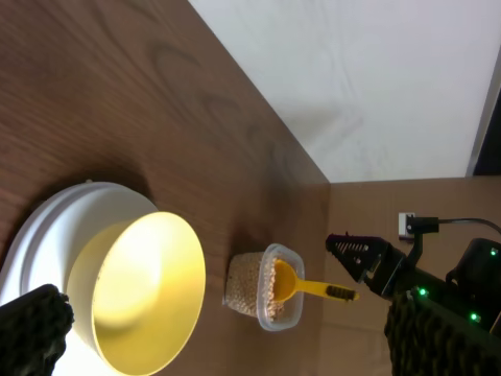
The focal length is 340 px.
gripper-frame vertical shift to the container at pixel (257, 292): 25.2 cm down
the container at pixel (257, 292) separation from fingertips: 37.4 cm
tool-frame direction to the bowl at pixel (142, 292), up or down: down
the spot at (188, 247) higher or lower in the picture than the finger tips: higher
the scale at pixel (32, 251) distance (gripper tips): 19.1 cm
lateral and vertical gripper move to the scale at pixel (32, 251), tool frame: 13.6 cm left, 6.7 cm down
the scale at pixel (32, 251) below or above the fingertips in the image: above
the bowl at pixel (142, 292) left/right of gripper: left
